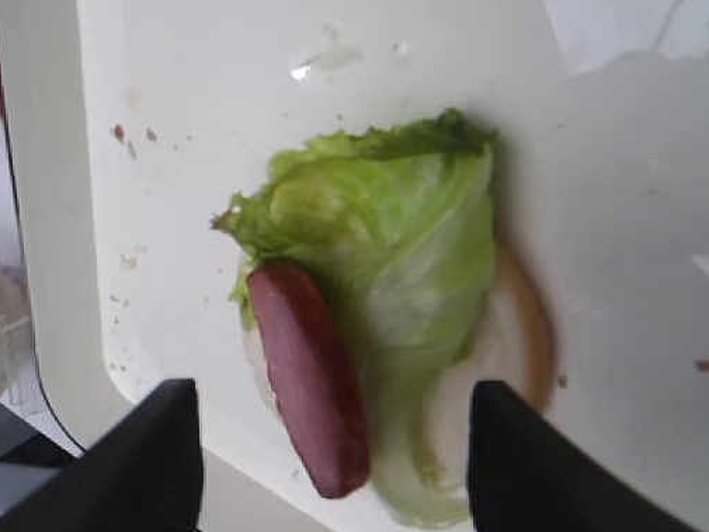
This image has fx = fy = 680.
Which one is closer up, pixel (639, 170) or pixel (97, 375)?
A) pixel (97, 375)
B) pixel (639, 170)
B
In this picture, how far from the camera is the patty near (310, 369)?
A) 64.1 centimeters
B) 15.7 centimeters
C) 7.8 centimeters
D) 31.7 centimeters
B
Where along the depth axis is pixel (212, 240), counting from the camera?
A) 22.3 centimeters
B) 43.4 centimeters
A
How far into the scene is pixel (72, 169), counting from the camera?
A) 242.6 centimeters
B) 51.7 centimeters
C) 23.9 centimeters
D) 112.0 centimeters
C
What distance separates pixel (17, 287) from the camera?
A) 60.0 centimeters
B) 261.0 centimeters
C) 28.8 centimeters
D) 125.2 centimeters
C
i need the depth for pixel (442, 149)
A) 8.0 centimeters
B) 14.3 centimeters
B
